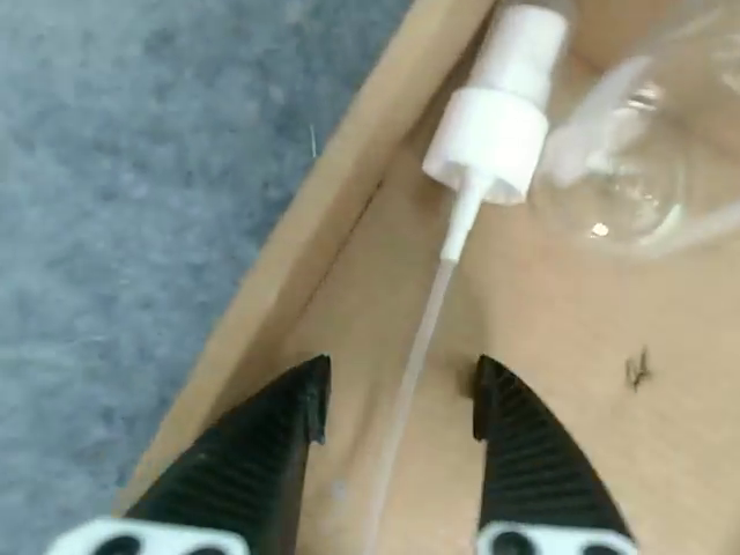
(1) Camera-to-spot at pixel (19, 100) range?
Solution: The spot at pixel (19, 100) sits about 123 millimeters away.
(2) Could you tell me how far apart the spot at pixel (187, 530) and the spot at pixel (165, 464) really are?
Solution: They're about 16 millimeters apart.
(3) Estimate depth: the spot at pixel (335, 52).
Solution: Estimated at 122 millimeters.
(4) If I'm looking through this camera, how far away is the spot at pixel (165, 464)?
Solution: Looks like 88 millimeters.
